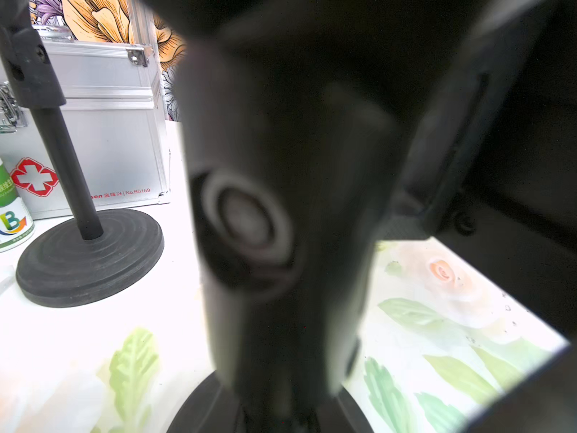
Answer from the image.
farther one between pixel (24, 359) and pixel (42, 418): pixel (24, 359)
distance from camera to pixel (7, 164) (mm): 227
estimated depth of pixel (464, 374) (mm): 176
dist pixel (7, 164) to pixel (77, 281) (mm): 153
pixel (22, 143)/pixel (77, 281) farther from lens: pixel (22, 143)
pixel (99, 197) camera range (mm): 276
